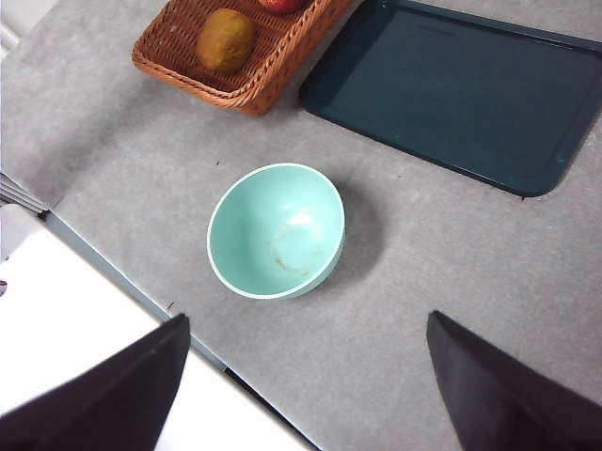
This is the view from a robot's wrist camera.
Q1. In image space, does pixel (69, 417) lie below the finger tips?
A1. Yes.

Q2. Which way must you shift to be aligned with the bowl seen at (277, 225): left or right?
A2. Left.

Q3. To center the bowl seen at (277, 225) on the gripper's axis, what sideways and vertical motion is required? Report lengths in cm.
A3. 3.1 centimeters left, 7.7 centimeters down.

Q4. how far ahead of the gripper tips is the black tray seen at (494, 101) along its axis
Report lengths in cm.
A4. About 29.7 centimeters.

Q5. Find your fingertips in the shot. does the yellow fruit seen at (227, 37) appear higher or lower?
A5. Higher.

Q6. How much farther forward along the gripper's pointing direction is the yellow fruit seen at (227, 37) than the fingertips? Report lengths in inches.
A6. About 15.4 inches.

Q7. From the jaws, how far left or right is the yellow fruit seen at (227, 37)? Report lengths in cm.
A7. 8.7 centimeters left.

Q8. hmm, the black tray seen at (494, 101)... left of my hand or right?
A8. Right.

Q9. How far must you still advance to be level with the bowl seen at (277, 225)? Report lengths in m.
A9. About 0.276 meters.

